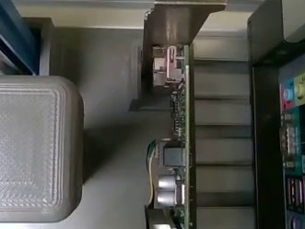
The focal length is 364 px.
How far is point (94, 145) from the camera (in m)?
0.209
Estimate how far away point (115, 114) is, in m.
0.212
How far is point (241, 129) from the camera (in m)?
0.218
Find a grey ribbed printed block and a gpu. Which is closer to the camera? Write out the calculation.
Grey ribbed printed block: at (5, 147), depth: about 6.8 cm
Gpu: at (183, 161), depth: about 12.5 cm
Compare the depths: 6.8 < 12.5
Closer to the camera: grey ribbed printed block
